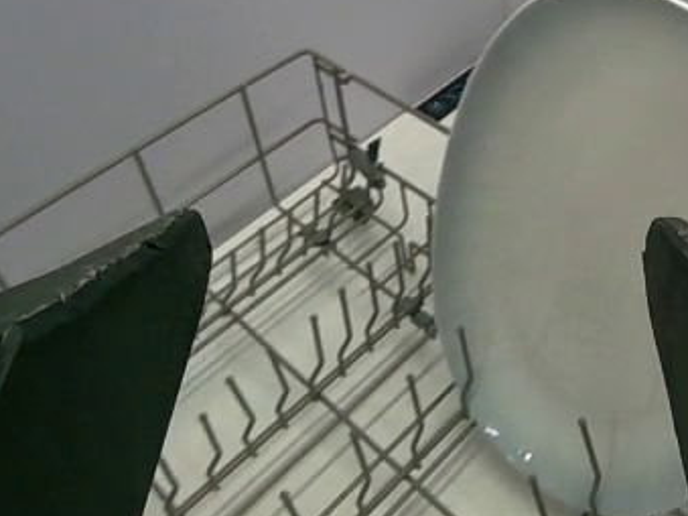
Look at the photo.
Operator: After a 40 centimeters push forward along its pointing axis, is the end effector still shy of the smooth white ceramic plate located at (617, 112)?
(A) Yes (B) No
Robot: B
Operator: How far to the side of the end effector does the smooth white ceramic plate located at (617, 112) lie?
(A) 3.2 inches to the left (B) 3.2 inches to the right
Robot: B
